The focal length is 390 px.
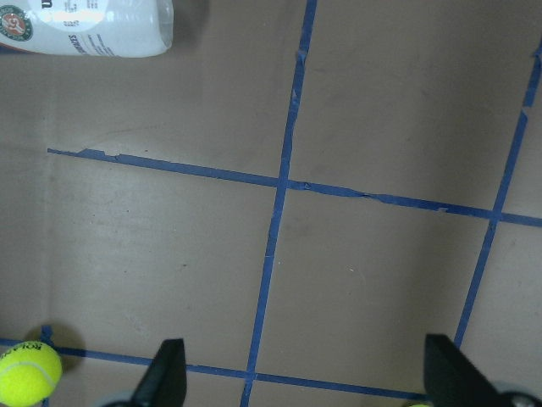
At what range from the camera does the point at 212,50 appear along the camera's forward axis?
39.1 centimetres

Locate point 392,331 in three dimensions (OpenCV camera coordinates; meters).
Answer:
(0.138, 0.155, 0.464)

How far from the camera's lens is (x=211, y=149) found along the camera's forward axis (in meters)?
0.414

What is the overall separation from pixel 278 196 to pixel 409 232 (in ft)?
0.499

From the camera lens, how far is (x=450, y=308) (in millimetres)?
458

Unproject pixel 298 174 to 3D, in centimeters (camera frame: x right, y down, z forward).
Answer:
(2.4, -2.8, 42.0)

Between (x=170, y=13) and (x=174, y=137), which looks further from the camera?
(x=174, y=137)

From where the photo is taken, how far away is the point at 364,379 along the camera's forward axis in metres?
0.480

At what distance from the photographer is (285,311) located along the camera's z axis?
45.7 centimetres

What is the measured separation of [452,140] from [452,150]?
1.1 cm

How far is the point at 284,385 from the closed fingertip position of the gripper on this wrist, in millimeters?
362

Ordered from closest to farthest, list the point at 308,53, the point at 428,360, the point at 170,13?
1. the point at 428,360
2. the point at 170,13
3. the point at 308,53

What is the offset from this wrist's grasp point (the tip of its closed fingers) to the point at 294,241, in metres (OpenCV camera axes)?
(0.010, -0.015, 0.278)

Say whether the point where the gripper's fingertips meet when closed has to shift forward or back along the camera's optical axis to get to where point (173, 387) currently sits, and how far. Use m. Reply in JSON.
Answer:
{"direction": "back", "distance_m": 0.032}

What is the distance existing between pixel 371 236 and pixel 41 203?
364 millimetres

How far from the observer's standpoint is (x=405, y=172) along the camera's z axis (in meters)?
0.420

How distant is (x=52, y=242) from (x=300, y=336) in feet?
0.989

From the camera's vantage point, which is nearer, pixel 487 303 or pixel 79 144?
pixel 79 144

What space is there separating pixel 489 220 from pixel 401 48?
211 mm

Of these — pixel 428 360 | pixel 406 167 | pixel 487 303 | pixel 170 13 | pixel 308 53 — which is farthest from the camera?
pixel 487 303

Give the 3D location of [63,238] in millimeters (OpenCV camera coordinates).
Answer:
(-237, 42, 435)

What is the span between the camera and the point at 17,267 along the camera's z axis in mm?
443

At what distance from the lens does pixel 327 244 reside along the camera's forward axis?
43.9 cm

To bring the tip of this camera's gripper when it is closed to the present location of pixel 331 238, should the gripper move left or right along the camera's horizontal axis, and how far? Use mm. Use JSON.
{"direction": "right", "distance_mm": 51}

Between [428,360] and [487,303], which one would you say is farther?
[487,303]

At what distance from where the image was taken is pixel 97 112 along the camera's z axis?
404 mm

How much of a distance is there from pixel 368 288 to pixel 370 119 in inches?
7.51
